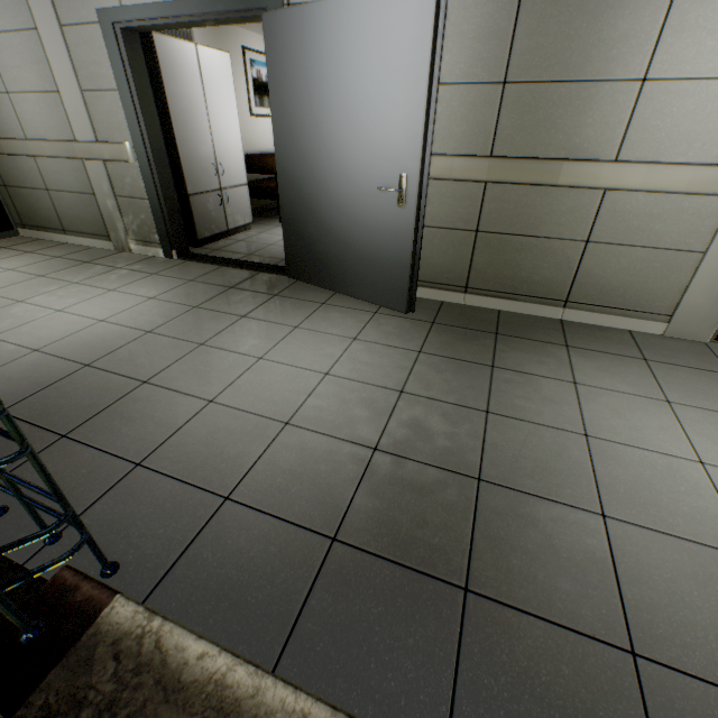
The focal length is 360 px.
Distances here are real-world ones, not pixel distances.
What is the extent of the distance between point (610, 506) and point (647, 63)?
2585 millimetres

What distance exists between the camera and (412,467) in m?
1.69

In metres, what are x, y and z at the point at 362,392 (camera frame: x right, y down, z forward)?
(0.02, 0.20, 2.17)

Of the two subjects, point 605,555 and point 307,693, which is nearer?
point 307,693

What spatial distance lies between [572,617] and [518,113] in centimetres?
291

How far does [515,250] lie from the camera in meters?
2.94

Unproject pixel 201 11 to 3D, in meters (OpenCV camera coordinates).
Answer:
(-1.26, -2.77, 2.87)

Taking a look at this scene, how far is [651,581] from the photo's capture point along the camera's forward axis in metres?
1.28

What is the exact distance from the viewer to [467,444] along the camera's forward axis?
5.97 ft

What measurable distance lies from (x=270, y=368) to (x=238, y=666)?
1645 mm

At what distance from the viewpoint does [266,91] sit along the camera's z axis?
245 inches

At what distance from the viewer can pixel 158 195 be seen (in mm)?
3924

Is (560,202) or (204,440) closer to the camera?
(204,440)

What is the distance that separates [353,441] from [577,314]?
2328mm

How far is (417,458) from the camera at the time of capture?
5.71ft

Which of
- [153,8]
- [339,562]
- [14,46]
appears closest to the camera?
[339,562]

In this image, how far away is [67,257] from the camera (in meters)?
4.28

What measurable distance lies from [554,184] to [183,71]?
4.07 meters

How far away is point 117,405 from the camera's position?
2.03 metres

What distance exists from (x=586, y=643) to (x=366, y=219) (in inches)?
108

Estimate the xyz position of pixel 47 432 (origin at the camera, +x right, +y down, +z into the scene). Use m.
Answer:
(-1.60, 0.38, 1.85)

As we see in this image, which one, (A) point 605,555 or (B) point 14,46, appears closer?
(A) point 605,555

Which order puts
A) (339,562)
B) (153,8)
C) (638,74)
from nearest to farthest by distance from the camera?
1. (339,562)
2. (638,74)
3. (153,8)
